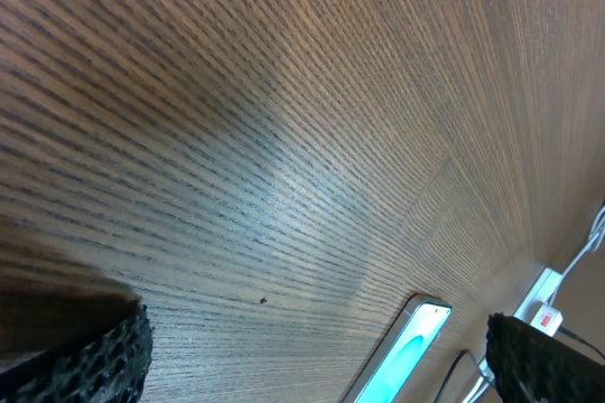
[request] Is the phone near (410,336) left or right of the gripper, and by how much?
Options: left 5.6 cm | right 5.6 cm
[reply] right 5.6 cm
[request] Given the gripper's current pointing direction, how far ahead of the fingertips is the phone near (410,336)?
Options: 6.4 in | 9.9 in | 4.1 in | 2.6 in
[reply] 4.1 in
